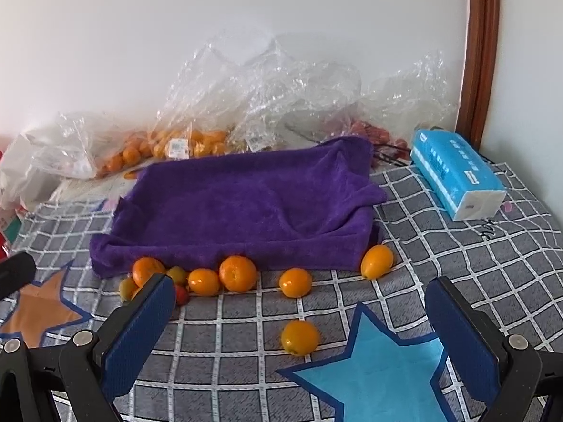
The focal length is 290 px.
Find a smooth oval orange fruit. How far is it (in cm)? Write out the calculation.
Position in the image: (378, 260)
Endpoints: (363, 276), (390, 249)
Size in the image = sqrt((390 - 363)**2 + (276 - 249)**2) = 38 px
Actual size ~ 4.1 cm
Distance = focal length * actual size / size in the image = 290 * 4.1 / 38 = 31.3 cm
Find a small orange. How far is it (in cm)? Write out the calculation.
Position in the image: (238, 273)
Endpoints: (238, 255), (238, 292)
Size in the image = 292 - 255 = 37 px
Actual size ~ 3.9 cm
Distance = focal length * actual size / size in the image = 290 * 3.9 / 37 = 30.6 cm
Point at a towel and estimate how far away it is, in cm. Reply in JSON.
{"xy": [283, 209], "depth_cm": 39.5}
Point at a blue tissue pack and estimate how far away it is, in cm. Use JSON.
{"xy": [465, 185], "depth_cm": 33.2}
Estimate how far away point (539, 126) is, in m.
0.407
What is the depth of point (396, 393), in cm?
20.0
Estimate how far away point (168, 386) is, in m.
0.205
